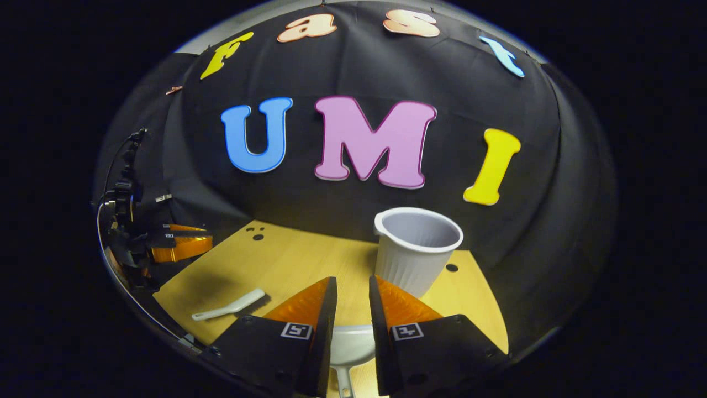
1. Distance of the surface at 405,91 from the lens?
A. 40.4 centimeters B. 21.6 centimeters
A. 40.4 centimeters
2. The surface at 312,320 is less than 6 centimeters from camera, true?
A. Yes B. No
B. No
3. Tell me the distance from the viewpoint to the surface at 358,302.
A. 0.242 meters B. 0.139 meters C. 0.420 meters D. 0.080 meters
C. 0.420 meters
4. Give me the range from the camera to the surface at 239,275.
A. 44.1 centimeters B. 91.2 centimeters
A. 44.1 centimeters
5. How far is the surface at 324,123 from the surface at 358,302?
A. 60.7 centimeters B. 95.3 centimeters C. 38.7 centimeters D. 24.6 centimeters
A. 60.7 centimeters
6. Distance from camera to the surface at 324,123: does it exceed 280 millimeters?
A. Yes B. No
A. Yes
